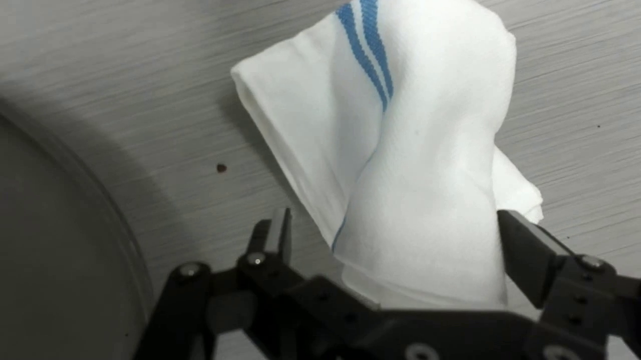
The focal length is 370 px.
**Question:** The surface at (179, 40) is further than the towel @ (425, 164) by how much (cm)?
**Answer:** Roughly 7.1 cm farther from the camera.

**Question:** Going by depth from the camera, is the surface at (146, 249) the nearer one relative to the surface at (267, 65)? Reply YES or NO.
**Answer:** NO

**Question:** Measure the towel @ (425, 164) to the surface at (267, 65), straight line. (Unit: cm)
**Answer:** Looks like 9.9 cm.

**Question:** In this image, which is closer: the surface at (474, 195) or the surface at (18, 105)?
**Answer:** The surface at (474, 195) sits closer.

